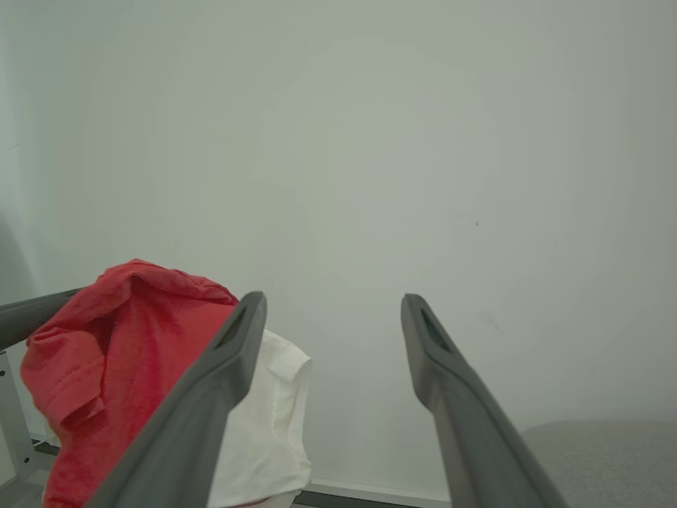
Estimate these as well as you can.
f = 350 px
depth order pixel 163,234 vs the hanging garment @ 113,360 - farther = pixel 163,234
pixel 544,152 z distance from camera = 0.519 m
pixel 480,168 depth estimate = 0.546 m
